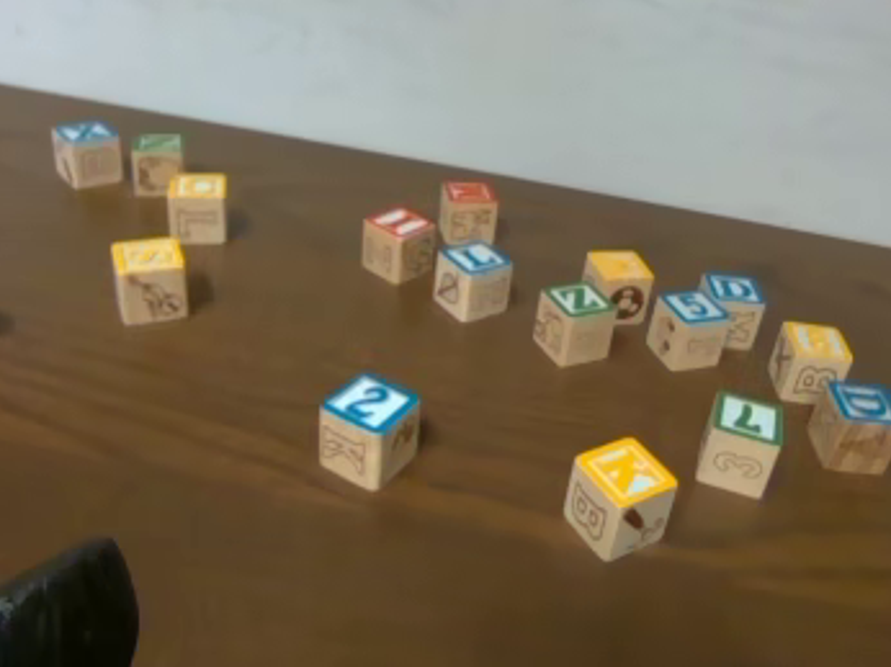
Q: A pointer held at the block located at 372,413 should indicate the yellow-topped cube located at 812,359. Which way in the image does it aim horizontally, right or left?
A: Right.
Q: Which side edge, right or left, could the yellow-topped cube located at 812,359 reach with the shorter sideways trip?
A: Right.
